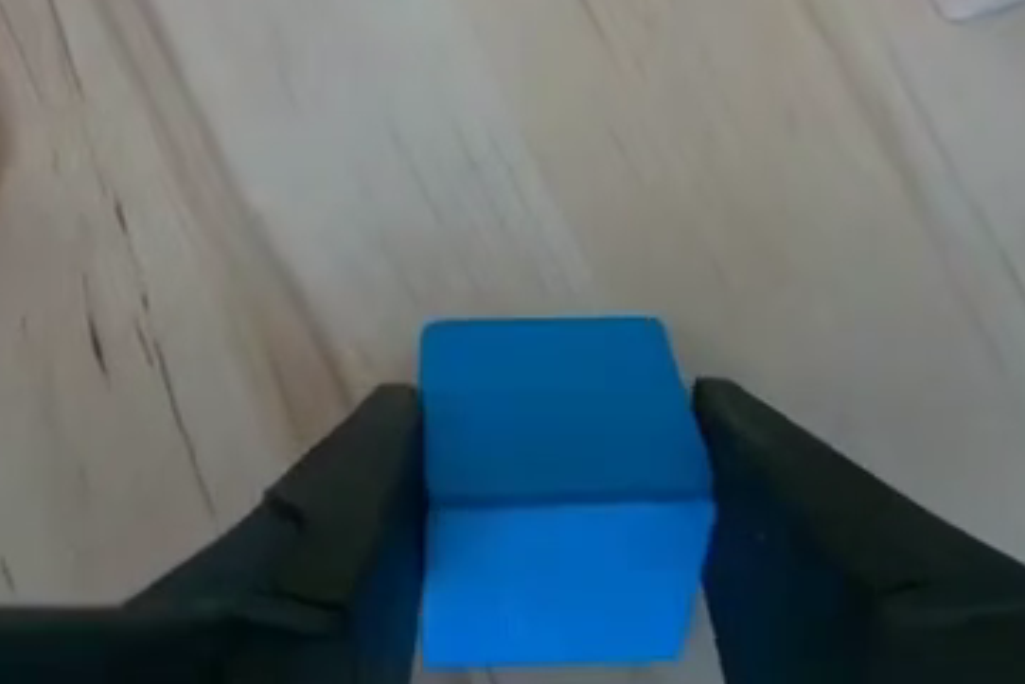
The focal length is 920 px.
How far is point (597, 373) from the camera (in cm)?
10.3
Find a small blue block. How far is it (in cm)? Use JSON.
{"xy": [549, 483], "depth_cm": 9.1}
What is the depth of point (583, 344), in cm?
10.6
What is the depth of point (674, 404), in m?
0.099
